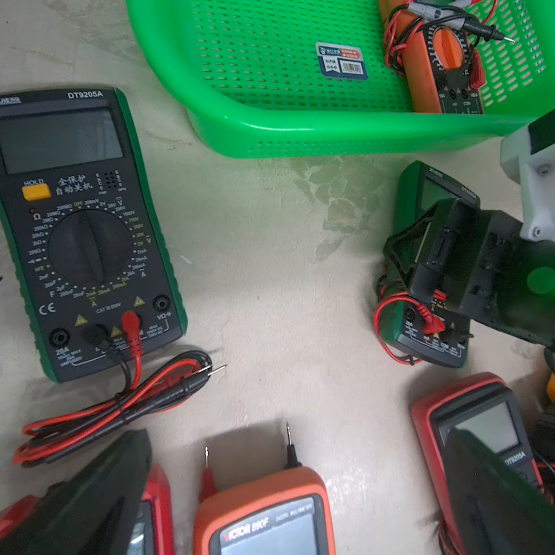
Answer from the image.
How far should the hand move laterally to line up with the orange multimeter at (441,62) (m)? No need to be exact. Right by 0.14 meters
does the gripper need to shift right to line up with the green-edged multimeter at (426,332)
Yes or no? Yes
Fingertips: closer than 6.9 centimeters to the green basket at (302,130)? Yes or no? No
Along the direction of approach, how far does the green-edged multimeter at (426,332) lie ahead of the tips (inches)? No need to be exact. 5 inches
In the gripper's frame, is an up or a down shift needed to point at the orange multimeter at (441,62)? Up
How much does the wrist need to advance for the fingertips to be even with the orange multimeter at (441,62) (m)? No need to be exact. 0.29 meters
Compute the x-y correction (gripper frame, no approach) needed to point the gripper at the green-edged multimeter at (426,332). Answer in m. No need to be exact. Right by 0.10 meters and down by 0.06 meters
